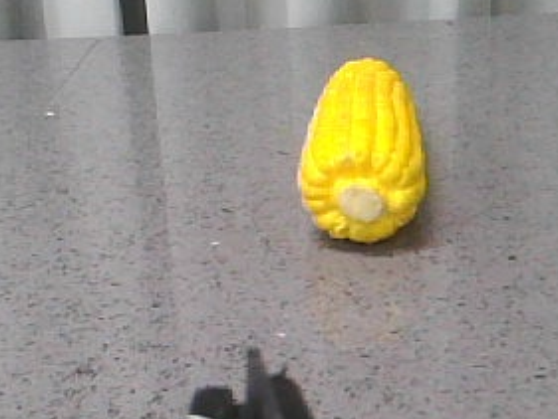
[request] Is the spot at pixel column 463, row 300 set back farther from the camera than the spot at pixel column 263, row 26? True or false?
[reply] False
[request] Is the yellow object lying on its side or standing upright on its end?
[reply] lying on its side
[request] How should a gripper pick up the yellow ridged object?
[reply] Grip it gently across its narrow width, with one finger on each side, so it doesn't roll away.
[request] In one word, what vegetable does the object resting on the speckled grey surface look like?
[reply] Corn
